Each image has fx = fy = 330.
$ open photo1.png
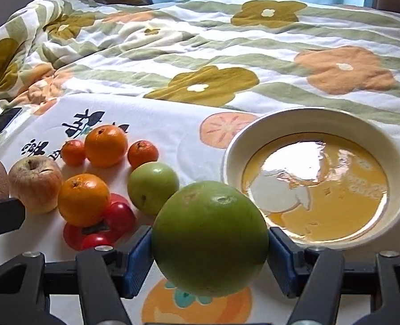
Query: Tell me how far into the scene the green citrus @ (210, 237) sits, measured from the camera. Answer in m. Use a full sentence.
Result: From the look of it, the green citrus @ (210, 237) is 0.118 m from the camera.
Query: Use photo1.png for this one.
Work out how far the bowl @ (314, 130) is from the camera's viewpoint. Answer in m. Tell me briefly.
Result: The camera is separated from the bowl @ (314, 130) by 0.396 m.
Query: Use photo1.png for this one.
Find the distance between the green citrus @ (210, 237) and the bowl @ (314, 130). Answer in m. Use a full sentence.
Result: The segment joining the green citrus @ (210, 237) and the bowl @ (314, 130) has a length of 0.319 m.
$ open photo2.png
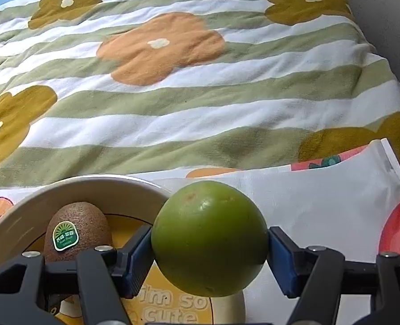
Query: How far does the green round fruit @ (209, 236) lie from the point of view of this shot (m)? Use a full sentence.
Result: Looking through the camera, the green round fruit @ (209, 236) is about 0.117 m away.
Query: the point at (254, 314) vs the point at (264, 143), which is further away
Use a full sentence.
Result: Of the point at (254, 314) and the point at (264, 143), the one with the larger depth is the point at (264, 143).
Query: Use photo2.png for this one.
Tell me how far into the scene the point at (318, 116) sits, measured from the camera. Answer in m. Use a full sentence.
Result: The z-distance from the camera to the point at (318, 116) is 0.533 m.
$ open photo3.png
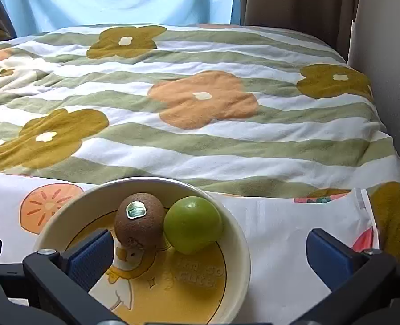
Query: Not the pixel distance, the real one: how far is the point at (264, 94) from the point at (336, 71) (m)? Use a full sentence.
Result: The vector from the point at (264, 94) to the point at (336, 71) has a length of 0.282 m.
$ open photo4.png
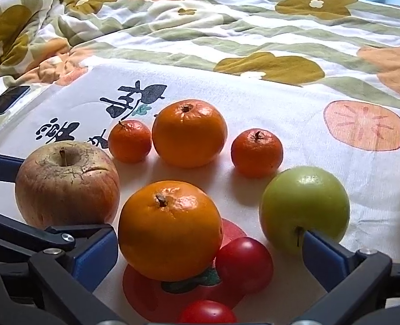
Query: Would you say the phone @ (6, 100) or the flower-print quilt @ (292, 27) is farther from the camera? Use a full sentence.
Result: Of the two, the phone @ (6, 100) and the flower-print quilt @ (292, 27), the farther is the flower-print quilt.
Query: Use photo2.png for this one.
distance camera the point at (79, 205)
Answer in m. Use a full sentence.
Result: The point at (79, 205) appears at a camera distance of 0.221 m.
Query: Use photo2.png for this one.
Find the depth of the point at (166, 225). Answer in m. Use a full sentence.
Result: From the lens, the point at (166, 225) is about 0.124 m away.
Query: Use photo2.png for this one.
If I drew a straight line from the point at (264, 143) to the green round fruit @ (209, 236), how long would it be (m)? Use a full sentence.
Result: Taking depth into account, the point at (264, 143) and the green round fruit @ (209, 236) are 0.407 m apart.
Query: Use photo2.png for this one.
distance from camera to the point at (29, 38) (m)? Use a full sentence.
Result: Relative to the camera, the point at (29, 38) sits at a depth of 0.846 m.
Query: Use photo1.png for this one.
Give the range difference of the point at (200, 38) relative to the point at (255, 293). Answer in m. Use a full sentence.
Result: The camera's distance to the point at (200, 38) is greater than its distance to the point at (255, 293) by 0.845 m.
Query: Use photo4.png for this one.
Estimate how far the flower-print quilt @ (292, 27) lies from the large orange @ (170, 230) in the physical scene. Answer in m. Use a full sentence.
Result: The flower-print quilt @ (292, 27) lies at a distance from the large orange @ (170, 230) of about 0.887 m.
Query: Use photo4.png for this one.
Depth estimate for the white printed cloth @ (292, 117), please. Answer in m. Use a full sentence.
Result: From the lens, the white printed cloth @ (292, 117) is about 0.300 m away.
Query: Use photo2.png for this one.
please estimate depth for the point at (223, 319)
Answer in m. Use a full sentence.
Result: Looking through the camera, the point at (223, 319) is about 0.177 m away.
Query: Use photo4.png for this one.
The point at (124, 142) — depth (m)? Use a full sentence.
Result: From where the picture was taken, the point at (124, 142) is about 0.263 m away.
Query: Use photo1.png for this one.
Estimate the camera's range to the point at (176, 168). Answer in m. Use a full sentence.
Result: The camera's distance to the point at (176, 168) comes out to 0.403 m.
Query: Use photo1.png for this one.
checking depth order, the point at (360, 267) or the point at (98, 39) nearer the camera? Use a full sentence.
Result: Between the point at (360, 267) and the point at (98, 39), the one more in the foreground is the point at (360, 267).
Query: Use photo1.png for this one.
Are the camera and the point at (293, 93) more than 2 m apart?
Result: No.
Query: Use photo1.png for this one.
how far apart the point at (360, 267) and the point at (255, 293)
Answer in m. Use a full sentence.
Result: Going straight from the point at (360, 267) to the point at (255, 293) covers 0.204 m.
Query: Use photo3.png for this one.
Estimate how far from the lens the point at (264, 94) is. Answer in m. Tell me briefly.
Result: The point at (264, 94) is at a depth of 0.882 m.
